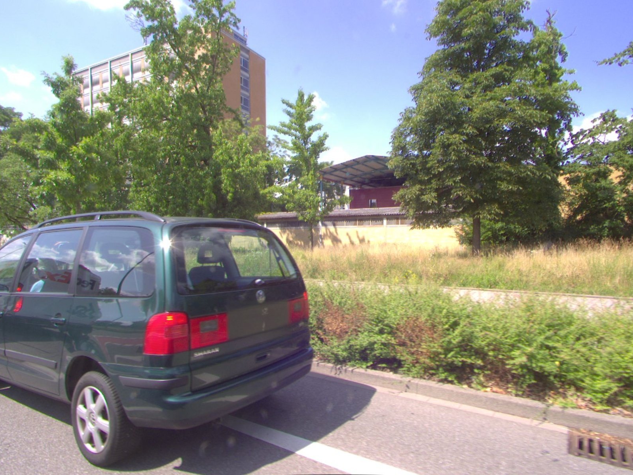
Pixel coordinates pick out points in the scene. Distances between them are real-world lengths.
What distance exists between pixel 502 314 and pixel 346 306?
6.60 feet

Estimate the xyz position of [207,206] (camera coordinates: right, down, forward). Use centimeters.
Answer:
(-584, -159, 2109)

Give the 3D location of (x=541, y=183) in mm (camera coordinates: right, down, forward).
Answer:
(8166, -1860, 13787)

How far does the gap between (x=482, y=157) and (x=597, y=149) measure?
398 inches

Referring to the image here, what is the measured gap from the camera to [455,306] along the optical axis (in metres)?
4.35

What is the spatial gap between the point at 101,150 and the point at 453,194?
1273 centimetres

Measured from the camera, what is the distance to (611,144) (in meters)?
16.8

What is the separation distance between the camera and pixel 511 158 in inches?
565

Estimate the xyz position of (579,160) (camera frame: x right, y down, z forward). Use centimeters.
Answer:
(1248, -353, 1799)

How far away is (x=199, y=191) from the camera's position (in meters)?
21.3

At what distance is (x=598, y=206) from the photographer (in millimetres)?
21185

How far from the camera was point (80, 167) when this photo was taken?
30.4 feet

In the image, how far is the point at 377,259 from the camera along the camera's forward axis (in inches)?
554

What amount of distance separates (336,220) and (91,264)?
87.2 ft

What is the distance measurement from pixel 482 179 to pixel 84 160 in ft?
40.3

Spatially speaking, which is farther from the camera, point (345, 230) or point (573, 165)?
point (345, 230)

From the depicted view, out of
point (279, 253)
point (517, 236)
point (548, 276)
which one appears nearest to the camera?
point (279, 253)

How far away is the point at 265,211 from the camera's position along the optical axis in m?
41.4

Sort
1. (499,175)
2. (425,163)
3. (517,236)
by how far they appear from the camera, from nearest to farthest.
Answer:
(499,175) → (425,163) → (517,236)

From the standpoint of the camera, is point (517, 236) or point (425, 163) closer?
point (425, 163)

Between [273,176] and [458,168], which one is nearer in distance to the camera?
[458,168]

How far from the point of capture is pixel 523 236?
2022cm

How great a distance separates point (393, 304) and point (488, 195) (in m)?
11.1
